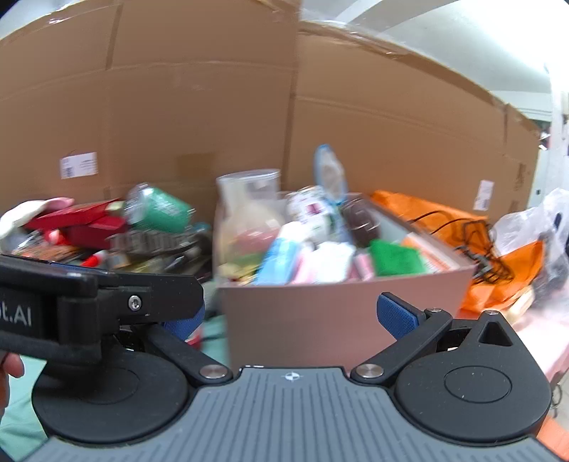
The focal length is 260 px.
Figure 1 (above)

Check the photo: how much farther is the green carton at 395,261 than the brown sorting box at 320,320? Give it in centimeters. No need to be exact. 6
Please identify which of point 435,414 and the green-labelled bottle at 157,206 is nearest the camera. point 435,414
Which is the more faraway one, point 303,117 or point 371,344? point 303,117
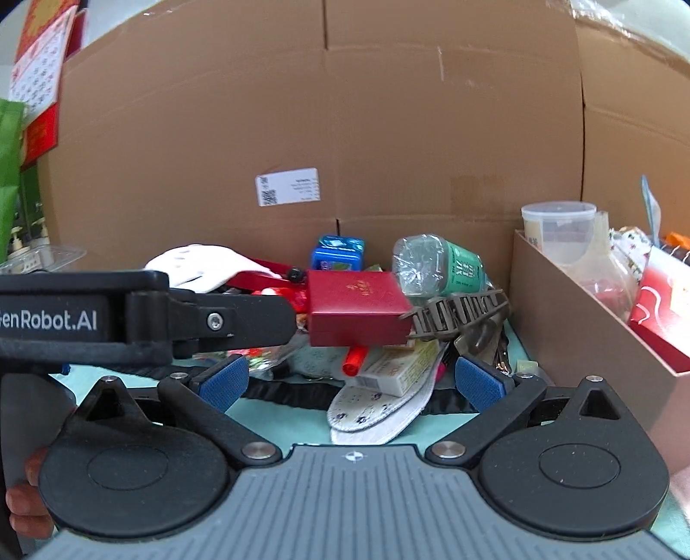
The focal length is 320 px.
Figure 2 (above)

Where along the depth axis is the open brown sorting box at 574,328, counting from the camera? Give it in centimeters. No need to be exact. 21
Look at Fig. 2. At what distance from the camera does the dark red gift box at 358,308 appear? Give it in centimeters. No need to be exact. 25
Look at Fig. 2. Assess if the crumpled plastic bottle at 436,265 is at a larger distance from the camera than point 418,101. no
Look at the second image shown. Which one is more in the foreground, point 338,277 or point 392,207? point 338,277
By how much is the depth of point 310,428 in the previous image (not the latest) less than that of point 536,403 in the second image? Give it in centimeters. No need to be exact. 4
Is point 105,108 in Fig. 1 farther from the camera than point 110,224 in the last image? no
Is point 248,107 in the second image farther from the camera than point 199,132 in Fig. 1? no
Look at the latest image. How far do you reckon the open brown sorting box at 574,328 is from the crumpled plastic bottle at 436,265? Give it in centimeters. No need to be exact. 13
